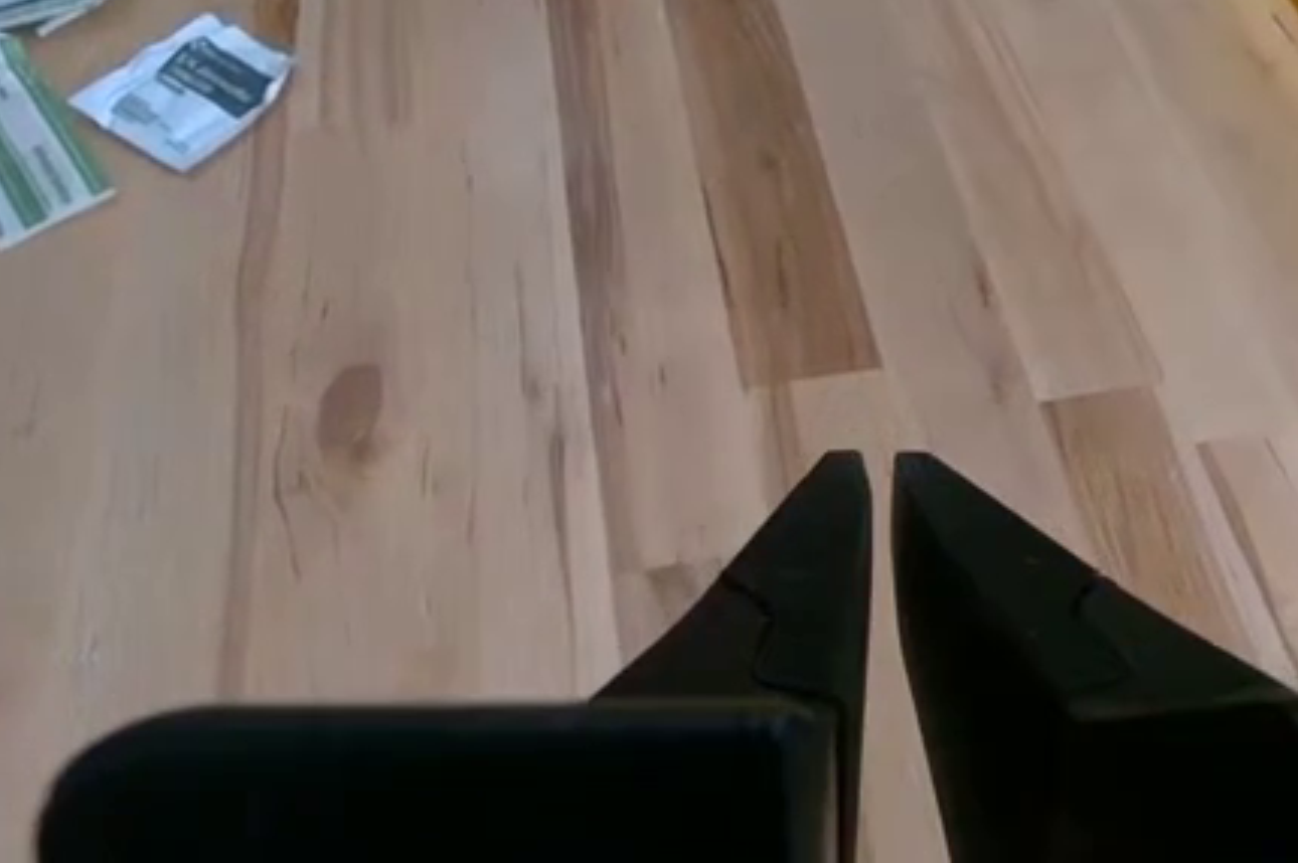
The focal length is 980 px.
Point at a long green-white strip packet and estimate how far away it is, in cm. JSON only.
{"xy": [31, 173], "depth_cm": 29.8}
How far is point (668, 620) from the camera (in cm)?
24.9
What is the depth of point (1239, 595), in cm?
26.9
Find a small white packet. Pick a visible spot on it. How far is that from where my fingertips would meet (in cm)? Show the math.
Where the fingertips would meet: pixel (892, 484), depth: about 10.9 cm
Small white packet: pixel (191, 92), depth: about 32.2 cm
Forward = object depth - fingertip depth = 32.2 - 10.9 = 21.3 cm
Right of the fingertips: about -21.2 cm
Down from the fingertips: about -9.4 cm
Distance = sqrt(forward^2 + right^2 + down^2) = sqrt(21.3^2 + (-21.2)^2 + (-9.4)^2) = 31.5 cm
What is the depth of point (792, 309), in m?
0.30
